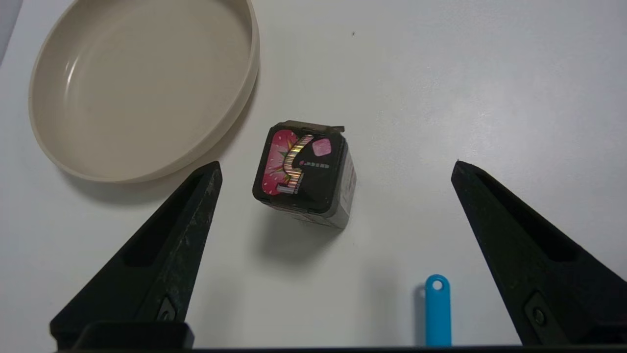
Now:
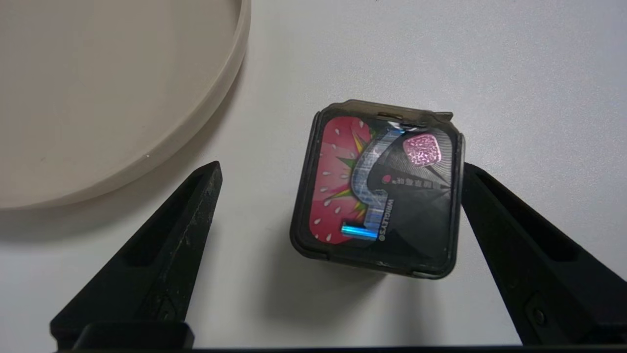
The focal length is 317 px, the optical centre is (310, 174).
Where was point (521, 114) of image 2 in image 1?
[459, 118]
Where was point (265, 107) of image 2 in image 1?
[273, 114]
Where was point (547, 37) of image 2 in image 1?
[489, 57]
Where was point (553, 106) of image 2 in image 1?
[485, 111]
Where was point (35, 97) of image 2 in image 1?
[129, 109]
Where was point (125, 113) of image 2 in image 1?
[183, 119]
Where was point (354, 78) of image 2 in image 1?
[337, 92]
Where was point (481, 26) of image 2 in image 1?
[437, 49]
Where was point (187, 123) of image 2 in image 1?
[219, 127]
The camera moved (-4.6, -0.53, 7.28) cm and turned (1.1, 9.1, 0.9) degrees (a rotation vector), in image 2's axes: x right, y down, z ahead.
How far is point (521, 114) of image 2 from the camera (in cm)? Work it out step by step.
In image 1: (459, 118)
Lens distortion: small
Without the rotation = (459, 118) rotated by (-1.1, -9.1, -0.9) degrees = (400, 126)
Parallax in x = 400 - 521 = -121 px
Pixels from centre = 400 - 310 = 90 px
Depth = (focal length * move right - pixels from centre * move ahead) / parallax = (317 * (-4.6) - 90 * 7.28) / (-121) = (-1458.2 - 655.2) / (-121) = -2113.4 / (-121) = 17.5 cm
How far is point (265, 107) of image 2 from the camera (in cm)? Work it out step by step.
In image 1: (273, 114)
Lens distortion: small
Without the rotation = (273, 114) rotated by (-1.1, -9.1, -0.9) degrees = (220, 119)
Parallax in x = 220 - 265 = -45 px
Pixels from centre = 220 - 310 = -90 px
Depth = (focal length * move right - pixels from centre * move ahead) / parallax = (317 * (-4.6) - (-90) * 7.28) / (-45) = (-1458.2 - (-655.2)) / (-45) = -803 / (-45) = 17.8 cm
